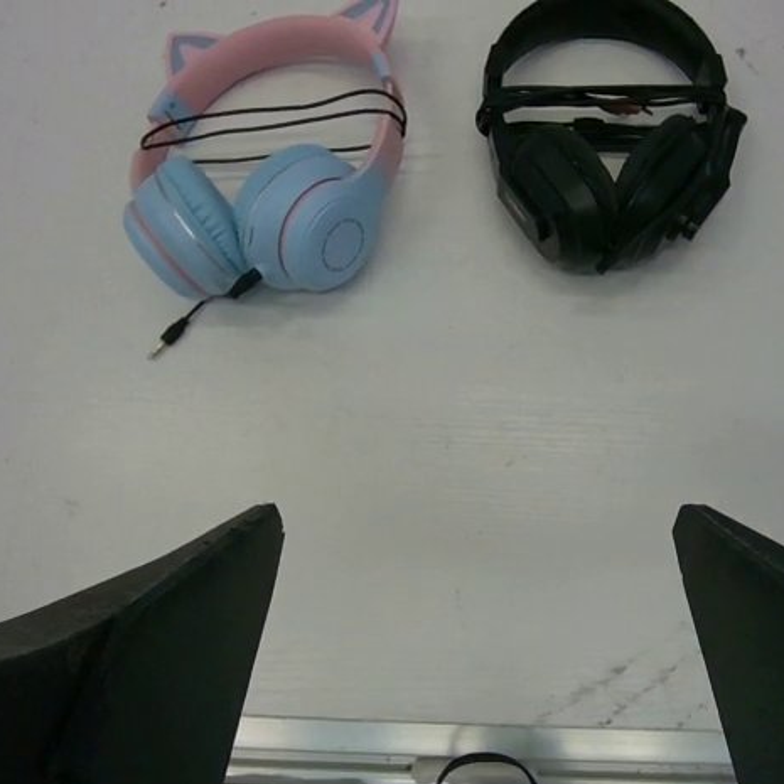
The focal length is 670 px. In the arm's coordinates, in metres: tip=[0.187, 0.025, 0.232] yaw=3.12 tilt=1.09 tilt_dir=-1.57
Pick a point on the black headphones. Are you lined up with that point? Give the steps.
Black headphones: at (589, 223)
Spot straight below the gripper: (496, 552)
Error right in the image ≈ 0.054 m
Error up in the image ≈ 0.175 m
Image right, in the arm's axes = (cos(yaw), sin(yaw)) = (cos(3.12), sin(3.12)) = (-1.000, 0.022)
Image up, in the arm's axes = (-sin(yaw), cos(yaw)) = (-0.022, -1.000)
Move = error right × image right + error up × image up = 0.054 × (-1.000, 0.022) + 0.175 × (-0.022, -1.000) = (-0.058, -0.174) m
Goal = tip + move = (0.187, 0.025) + (-0.058, -0.174) = (0.129, -0.149) m
Distance to move = √((-0.058)² + (-0.174)²) = 0.183 m
Lined up (within 0.02 m)? 0.183 ≥ 0.02, so no
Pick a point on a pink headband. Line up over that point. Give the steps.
Pink headband: at (208, 66)
Spot straight below the gripper: (496, 552)
Error right in the image ≈ -0.195 m
Error up in the image ≈ 0.328 m
Image right, in the arm's axes = (cos(yaw), sin(yaw)) = (cos(3.12), sin(3.12)) = (-1.000, 0.022)
Image up, in the arm's axes = (-sin(yaw), cos(yaw)) = (-0.022, -1.000)
Move = error right × image right + error up × image up = -0.195 × (-1.000, 0.022) + 0.328 × (-0.022, -1.000) = (0.188, -0.332) m
Goal = tip + move = (0.187, 0.025) + (0.188, -0.332) = (0.375, -0.307) m
Distance to move = √(0.188² + (-0.332)²) = 0.382 m
Lined up before moving (within 0.02 m)? 0.382 ≥ 0.02, so no
